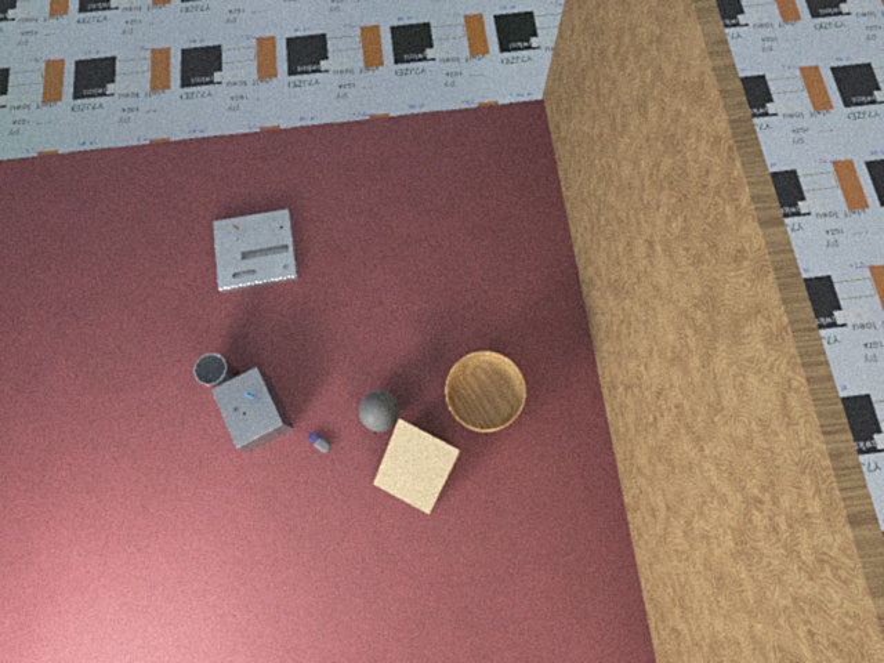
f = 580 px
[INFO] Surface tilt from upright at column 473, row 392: 90°
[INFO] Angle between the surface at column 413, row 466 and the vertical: 46°
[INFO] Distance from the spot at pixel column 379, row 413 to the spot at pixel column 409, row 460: 81 mm
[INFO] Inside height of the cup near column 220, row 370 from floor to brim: 62 mm
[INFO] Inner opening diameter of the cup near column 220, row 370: 45 mm
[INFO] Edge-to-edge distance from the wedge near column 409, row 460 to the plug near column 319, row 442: 85 mm
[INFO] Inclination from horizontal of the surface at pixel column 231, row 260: 0°
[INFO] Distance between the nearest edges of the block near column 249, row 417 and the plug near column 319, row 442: 28 mm
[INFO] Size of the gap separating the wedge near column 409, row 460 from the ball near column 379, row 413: 10 mm
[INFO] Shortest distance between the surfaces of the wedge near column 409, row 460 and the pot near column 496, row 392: 37 mm
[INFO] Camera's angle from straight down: 16°
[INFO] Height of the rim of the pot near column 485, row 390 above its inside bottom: 71 mm
